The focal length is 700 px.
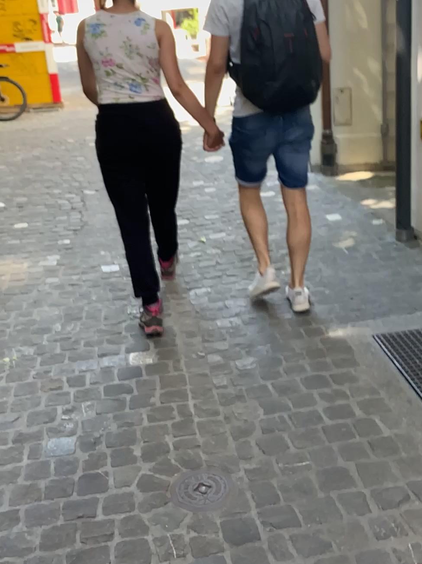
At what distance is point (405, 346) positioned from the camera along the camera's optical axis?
9.45 feet

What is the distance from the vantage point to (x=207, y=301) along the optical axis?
11.7 ft

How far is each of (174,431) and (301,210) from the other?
49.1 inches

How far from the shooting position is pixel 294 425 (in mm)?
2447

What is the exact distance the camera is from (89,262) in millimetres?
4183

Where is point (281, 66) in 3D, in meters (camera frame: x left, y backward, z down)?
(-0.28, -2.70, -0.85)

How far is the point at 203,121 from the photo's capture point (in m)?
2.96

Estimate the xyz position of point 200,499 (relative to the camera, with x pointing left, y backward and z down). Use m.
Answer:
(0.03, -2.13, 0.64)

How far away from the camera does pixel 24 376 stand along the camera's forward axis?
2.90 metres

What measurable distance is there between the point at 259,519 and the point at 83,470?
603mm

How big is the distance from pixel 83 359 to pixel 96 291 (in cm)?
79

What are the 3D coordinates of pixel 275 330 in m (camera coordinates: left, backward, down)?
(-0.29, -3.17, 0.22)

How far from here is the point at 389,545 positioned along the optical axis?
1889 mm

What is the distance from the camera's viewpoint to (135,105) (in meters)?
2.98

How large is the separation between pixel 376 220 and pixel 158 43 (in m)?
2.15

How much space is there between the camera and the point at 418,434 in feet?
7.60

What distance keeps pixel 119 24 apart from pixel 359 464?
1.99 m

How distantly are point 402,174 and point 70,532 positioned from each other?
2774 millimetres
